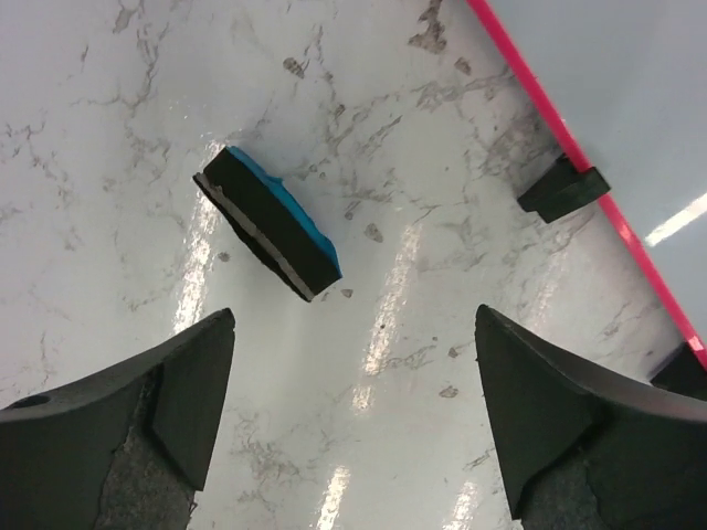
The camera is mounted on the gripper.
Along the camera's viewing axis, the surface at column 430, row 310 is 23.5 cm out.
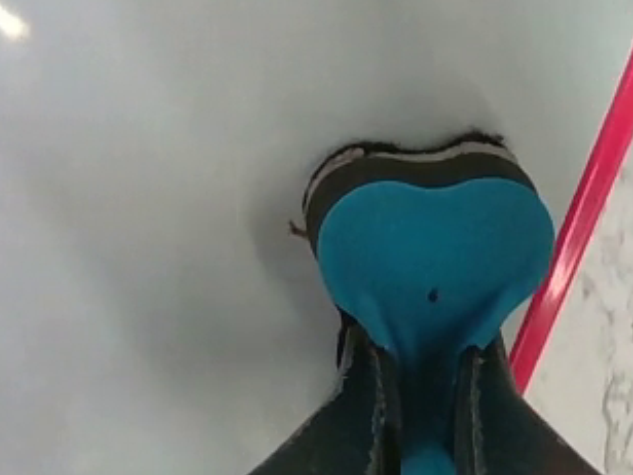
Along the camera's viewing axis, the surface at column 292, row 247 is 14.1 cm out.
